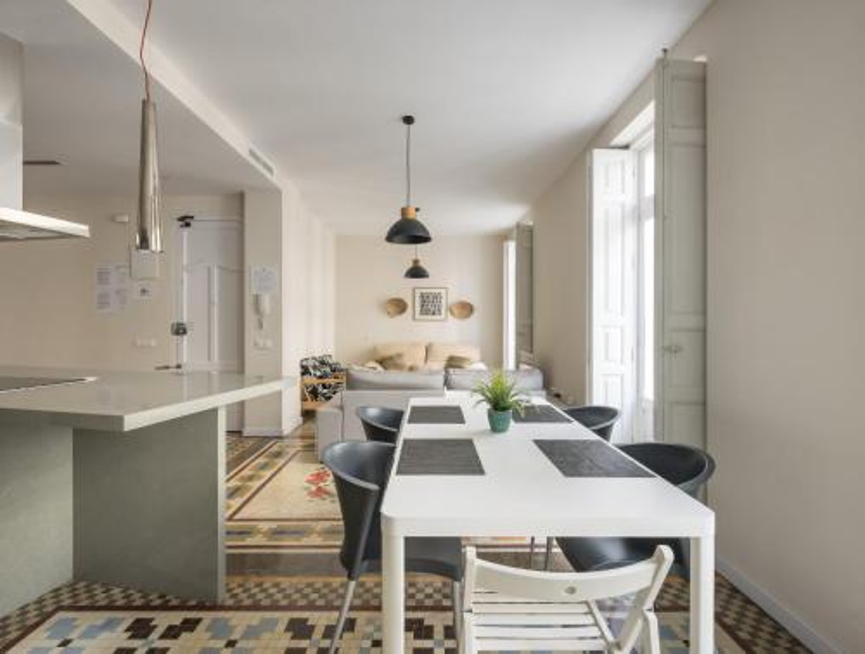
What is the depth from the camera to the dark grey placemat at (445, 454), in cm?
179.3
